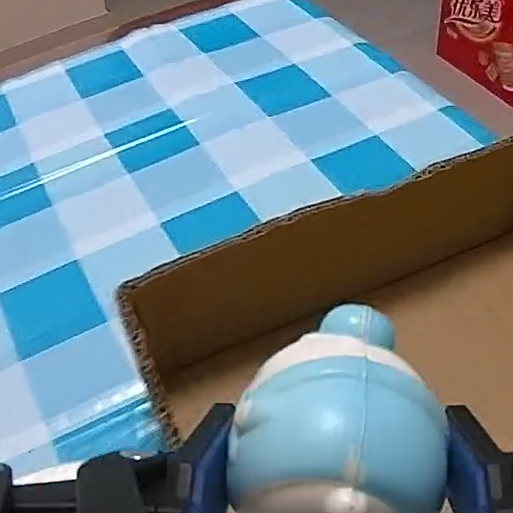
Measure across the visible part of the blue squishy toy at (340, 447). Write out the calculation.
Real size ≈ 4.2 cm
Edge pixels: (236, 512), (431, 392)
Size in the image = √((431 - 236)² + (512 - 392)²) = 229 px
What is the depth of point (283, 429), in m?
0.121
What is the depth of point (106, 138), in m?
0.500
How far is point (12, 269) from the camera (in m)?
0.411
